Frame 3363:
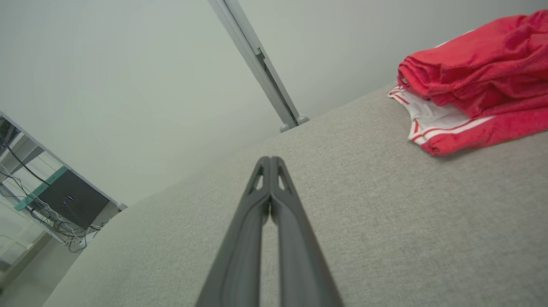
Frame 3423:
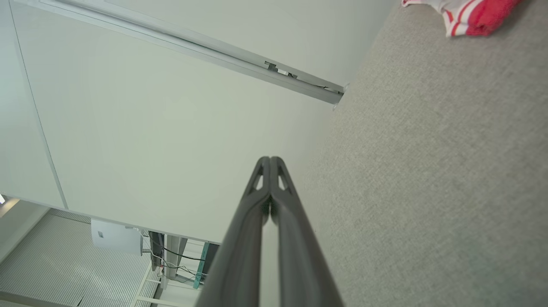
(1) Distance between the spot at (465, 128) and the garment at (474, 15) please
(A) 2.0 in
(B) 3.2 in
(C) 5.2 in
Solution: (B) 3.2 in
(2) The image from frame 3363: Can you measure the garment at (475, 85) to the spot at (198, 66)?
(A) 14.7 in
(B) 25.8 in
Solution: (B) 25.8 in
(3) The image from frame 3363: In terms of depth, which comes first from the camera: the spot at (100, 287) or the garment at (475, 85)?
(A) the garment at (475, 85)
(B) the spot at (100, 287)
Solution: (A) the garment at (475, 85)
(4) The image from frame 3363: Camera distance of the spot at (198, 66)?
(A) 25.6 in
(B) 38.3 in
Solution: (A) 25.6 in
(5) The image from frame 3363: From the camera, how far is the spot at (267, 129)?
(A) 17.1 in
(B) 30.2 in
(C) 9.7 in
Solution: (B) 30.2 in
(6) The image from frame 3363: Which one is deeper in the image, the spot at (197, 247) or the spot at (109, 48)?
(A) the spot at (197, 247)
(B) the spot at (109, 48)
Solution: (B) the spot at (109, 48)
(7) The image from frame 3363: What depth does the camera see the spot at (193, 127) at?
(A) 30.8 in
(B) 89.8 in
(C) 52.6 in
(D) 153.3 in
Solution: (A) 30.8 in
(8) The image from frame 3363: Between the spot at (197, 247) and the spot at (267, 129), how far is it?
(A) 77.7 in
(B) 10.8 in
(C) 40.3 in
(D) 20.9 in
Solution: (D) 20.9 in
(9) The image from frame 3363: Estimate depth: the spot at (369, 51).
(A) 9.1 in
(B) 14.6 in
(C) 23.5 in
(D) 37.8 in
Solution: (C) 23.5 in
